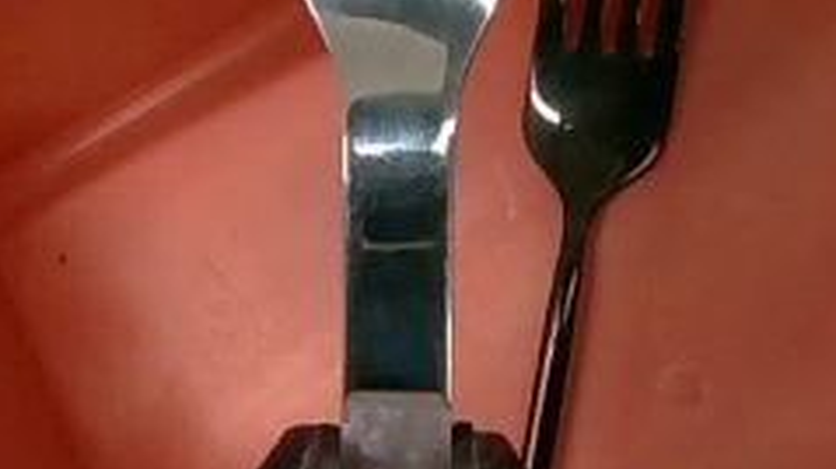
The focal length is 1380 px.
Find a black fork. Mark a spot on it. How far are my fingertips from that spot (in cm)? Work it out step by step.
Where the fingertips would meet: pixel (394, 464), depth ≈ 14.9 cm
Black fork: pixel (603, 68), depth ≈ 21.7 cm
Forward = object depth − fingertip depth = 21.7 − 14.9 = 6.8 cm
Right of the fingertips ≈ 3.3 cm
Down from the fingertips ≈ -5.3 cm
Distance = √(forward² + right² + down²) = √(6.8² + 3.3² + (-5.3)²) = 9.2 cm
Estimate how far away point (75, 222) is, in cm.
24.2
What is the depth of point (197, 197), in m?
0.238
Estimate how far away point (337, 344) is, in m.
0.228
